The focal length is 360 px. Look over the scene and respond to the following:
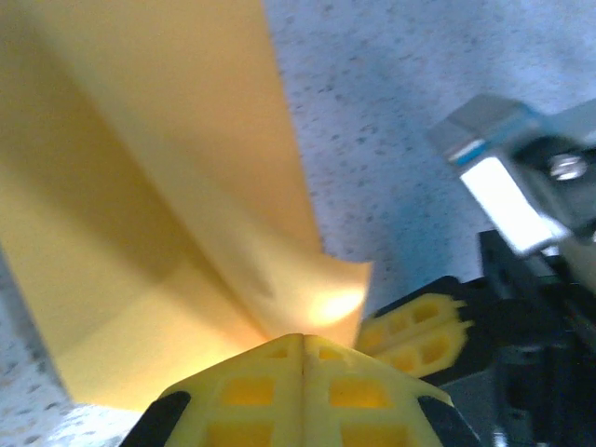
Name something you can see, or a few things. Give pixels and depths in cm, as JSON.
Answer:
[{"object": "paper", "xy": [159, 186], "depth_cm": 11.1}]

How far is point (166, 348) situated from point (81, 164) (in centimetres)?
6.1

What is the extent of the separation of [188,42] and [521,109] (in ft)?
0.32

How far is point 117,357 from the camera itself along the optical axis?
106mm

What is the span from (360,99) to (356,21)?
0.03 metres

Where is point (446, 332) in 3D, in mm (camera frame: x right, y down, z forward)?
(51, 37, 123)

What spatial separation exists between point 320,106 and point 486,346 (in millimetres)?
104

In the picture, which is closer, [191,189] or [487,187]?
[487,187]

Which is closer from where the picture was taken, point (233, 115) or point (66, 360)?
point (66, 360)

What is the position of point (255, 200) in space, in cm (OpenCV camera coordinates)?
(-1.5, -0.8, 13.0)

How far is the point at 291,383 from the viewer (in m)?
0.07

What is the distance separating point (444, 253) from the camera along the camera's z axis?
0.20 metres

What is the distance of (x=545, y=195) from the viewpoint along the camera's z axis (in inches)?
3.43

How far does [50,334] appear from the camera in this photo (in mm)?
97

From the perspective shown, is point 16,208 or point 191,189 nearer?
point 16,208

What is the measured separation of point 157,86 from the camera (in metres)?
0.11

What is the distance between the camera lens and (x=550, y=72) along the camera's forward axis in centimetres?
26.6

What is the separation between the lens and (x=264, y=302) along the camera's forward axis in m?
0.13
